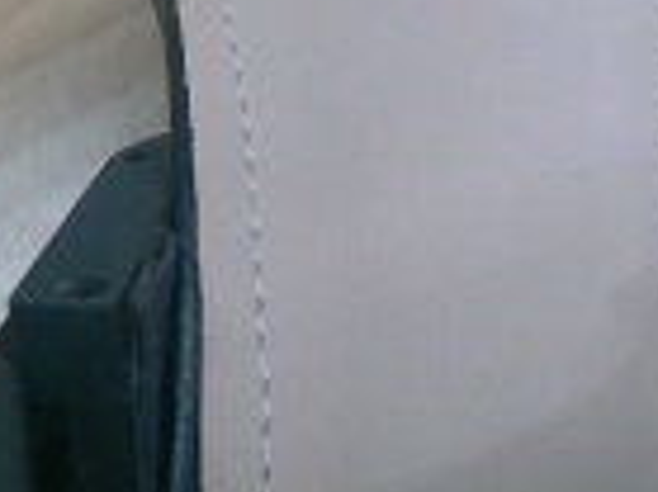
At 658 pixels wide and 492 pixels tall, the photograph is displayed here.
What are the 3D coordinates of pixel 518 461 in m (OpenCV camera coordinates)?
(0.015, 0.016, 0.077)

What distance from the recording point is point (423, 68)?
89mm

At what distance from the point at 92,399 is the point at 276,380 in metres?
0.014

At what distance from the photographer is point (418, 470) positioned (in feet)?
0.255

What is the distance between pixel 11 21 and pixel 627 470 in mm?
125

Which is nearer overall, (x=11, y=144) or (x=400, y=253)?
(x=400, y=253)

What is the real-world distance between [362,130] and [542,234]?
0.70 inches

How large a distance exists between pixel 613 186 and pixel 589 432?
21 mm

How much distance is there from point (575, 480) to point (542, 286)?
0.015 m

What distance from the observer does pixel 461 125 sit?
0.285 ft

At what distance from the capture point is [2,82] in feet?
0.528

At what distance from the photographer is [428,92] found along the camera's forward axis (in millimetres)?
88

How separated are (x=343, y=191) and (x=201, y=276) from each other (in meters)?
0.014

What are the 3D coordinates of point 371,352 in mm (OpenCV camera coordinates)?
(4, 8, 81)

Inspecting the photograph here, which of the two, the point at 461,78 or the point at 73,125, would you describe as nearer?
the point at 461,78

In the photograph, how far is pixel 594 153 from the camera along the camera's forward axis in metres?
0.085

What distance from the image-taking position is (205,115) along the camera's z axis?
8.9 cm

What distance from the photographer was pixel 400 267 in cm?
8.3

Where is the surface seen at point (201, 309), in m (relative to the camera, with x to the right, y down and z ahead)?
(-0.010, 0.005, 0.084)

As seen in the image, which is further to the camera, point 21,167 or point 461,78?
point 21,167

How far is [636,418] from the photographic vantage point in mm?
78
